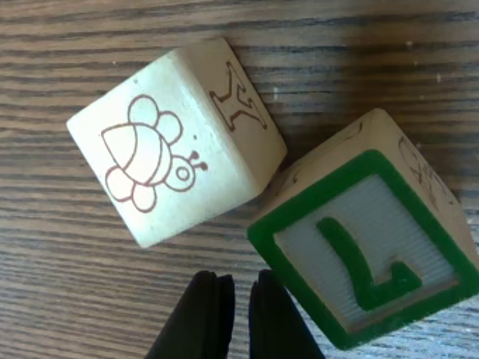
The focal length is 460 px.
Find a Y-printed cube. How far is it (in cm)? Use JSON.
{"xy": [177, 139], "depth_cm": 8.3}
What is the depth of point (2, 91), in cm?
13.2
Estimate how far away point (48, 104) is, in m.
0.128
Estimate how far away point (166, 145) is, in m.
0.084
